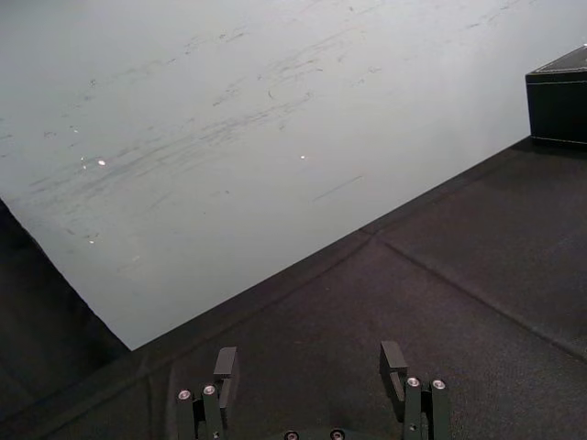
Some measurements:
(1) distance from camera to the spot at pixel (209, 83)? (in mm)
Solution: 601 millimetres
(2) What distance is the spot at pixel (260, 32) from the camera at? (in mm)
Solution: 599 millimetres
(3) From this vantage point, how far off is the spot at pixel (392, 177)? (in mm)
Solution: 724 millimetres
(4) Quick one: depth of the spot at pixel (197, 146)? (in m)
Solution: 0.619 metres
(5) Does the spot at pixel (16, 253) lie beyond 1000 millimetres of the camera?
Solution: No
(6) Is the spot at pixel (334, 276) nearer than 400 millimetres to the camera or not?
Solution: No
